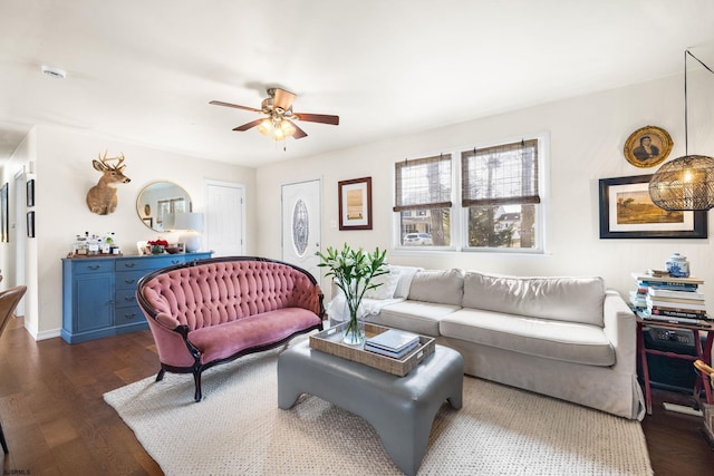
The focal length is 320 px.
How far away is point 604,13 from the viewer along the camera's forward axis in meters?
1.92

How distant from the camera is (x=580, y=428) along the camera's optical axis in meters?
2.00

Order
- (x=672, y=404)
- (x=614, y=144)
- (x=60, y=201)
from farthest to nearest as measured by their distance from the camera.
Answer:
(x=60, y=201) > (x=614, y=144) > (x=672, y=404)

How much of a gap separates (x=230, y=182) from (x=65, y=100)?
107 inches

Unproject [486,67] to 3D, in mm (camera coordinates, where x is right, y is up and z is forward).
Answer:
(1033, 1356, 2518)

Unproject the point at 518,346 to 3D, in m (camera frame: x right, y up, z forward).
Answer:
(1.22, -0.82, 2.39)

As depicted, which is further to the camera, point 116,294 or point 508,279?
point 116,294

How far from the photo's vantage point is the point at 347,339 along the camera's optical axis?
2.25m

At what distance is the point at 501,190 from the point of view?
3.50 metres

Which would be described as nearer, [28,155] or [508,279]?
[508,279]

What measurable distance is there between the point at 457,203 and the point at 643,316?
77.9 inches

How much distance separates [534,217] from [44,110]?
5.22 metres

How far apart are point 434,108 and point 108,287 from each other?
4399mm

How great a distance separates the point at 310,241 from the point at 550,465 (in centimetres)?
416

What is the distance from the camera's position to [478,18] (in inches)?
76.5

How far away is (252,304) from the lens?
129 inches

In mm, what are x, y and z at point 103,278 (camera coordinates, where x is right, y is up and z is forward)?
(-3095, -490, 3863)

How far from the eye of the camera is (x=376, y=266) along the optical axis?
7.25ft

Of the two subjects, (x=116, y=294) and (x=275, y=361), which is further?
(x=116, y=294)

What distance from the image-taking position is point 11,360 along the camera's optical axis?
10.2ft

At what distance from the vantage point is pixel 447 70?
257 cm

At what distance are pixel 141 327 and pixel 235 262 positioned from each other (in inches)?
78.7

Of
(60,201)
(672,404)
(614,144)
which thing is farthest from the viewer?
(60,201)
